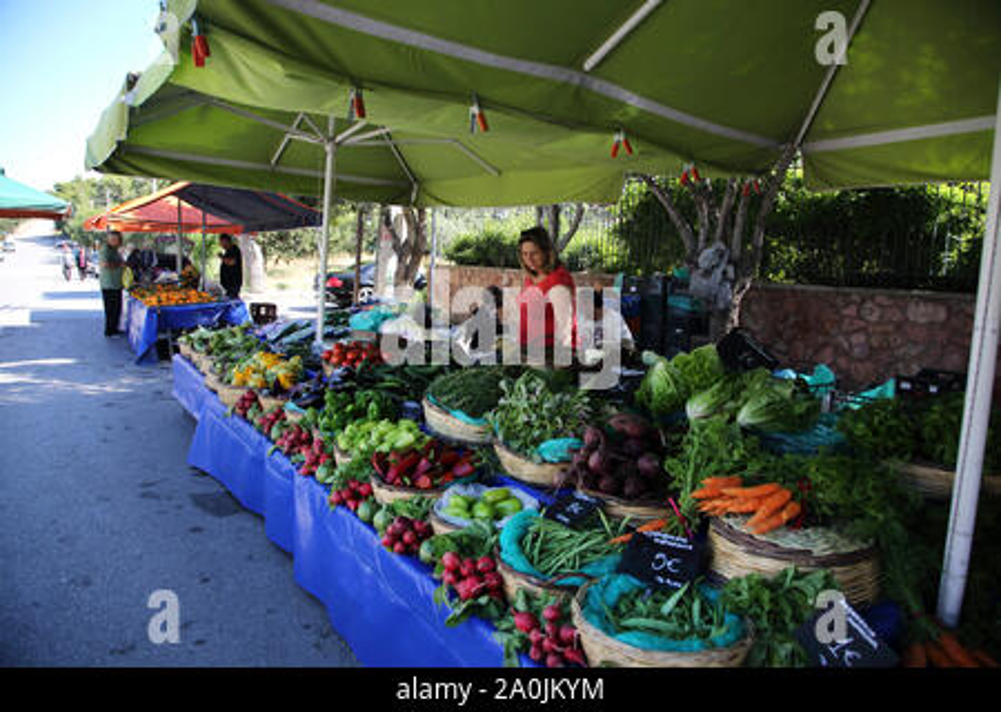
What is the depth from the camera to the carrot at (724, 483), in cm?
198.4
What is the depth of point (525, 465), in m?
2.607
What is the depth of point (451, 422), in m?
3.104
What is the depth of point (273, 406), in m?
4.090
